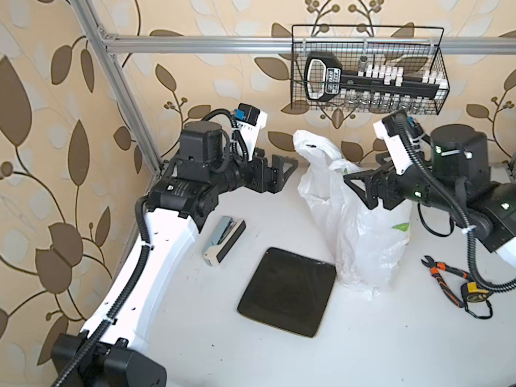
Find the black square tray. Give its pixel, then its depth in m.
(292, 291), 0.932 m
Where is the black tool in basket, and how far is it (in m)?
(324, 80), 0.863 m
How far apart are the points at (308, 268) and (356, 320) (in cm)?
18.0
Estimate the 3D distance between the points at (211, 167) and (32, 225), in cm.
42.1
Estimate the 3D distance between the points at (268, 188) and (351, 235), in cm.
23.2
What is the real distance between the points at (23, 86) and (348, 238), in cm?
70.4
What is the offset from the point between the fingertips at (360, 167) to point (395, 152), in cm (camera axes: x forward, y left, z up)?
-6.5, -4.8, 1.8
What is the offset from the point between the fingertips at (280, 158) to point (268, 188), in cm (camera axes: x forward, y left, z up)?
-6.9, 1.6, -6.2
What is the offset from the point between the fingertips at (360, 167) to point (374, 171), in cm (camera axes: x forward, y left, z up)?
-9.9, -0.9, -1.6
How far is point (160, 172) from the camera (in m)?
1.256
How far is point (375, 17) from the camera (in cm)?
89.8
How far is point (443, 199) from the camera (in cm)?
47.0
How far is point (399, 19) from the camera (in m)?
0.905
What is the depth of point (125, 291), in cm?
44.2
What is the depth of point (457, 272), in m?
0.965
